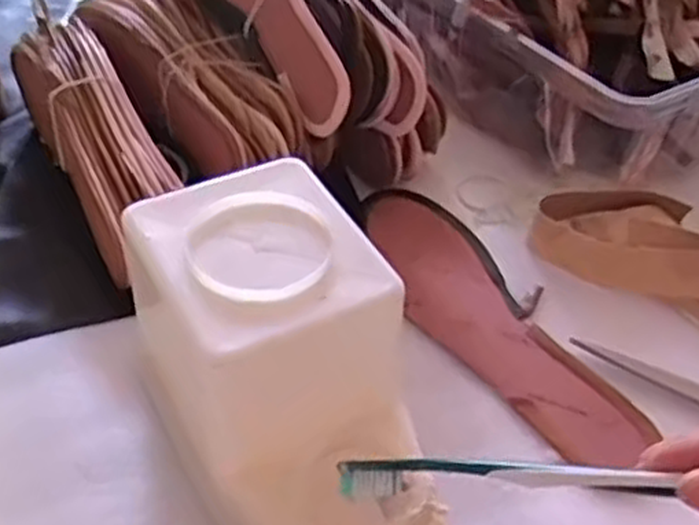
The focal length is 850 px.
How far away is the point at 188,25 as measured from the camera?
2.013 ft

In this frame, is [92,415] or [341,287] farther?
[92,415]

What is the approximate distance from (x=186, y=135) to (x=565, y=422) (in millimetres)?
307

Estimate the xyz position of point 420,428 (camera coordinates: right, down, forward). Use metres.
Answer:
(0.040, 0.092, 0.474)

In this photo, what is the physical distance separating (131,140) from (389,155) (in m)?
0.17

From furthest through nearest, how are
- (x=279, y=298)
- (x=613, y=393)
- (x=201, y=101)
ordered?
(x=201, y=101)
(x=613, y=393)
(x=279, y=298)

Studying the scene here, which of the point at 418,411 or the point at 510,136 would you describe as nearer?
the point at 418,411

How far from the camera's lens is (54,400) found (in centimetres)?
44.1

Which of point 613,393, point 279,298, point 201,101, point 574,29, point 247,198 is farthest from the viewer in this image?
point 574,29

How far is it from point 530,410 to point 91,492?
231 millimetres

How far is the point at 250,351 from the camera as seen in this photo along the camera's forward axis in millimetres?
362

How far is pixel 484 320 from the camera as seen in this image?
0.51 metres

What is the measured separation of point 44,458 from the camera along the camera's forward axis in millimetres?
424

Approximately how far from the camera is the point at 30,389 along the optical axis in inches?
17.45

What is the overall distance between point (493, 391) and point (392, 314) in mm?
121

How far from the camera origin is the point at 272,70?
0.57 meters

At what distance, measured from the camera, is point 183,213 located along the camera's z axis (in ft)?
1.30

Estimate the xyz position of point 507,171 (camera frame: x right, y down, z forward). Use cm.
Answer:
(11.5, -6.7, 62.2)

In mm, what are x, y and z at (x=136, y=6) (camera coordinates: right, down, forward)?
(-155, -186, 613)

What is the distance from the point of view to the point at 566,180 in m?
0.61

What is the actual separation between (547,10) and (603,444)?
0.34 m

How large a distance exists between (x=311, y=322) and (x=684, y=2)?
41.2 cm

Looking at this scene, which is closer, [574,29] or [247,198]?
[247,198]
